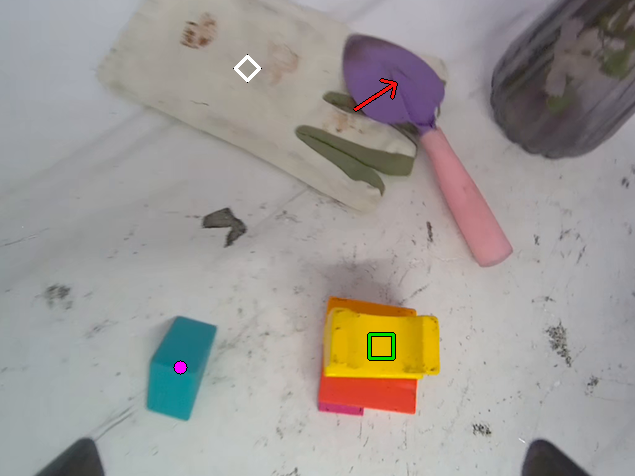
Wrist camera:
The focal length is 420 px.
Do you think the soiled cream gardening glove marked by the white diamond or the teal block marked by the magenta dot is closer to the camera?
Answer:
teal block
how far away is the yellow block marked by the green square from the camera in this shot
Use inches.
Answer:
9
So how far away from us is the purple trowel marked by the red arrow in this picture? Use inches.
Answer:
13
